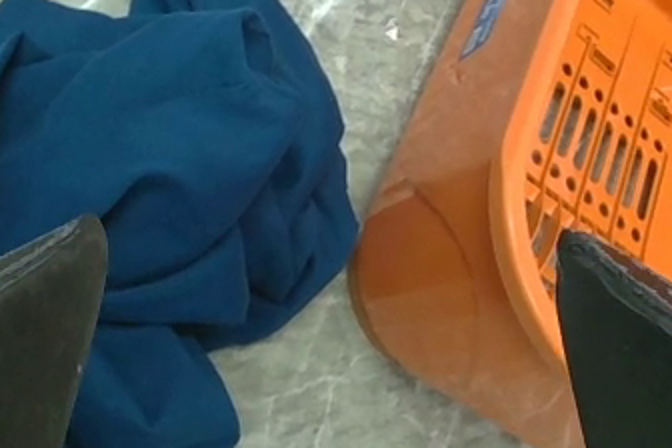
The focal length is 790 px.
Operator: Which side would I find the t-shirt @ <125, 187> on relative to my fingers, left or right?
Robot: left
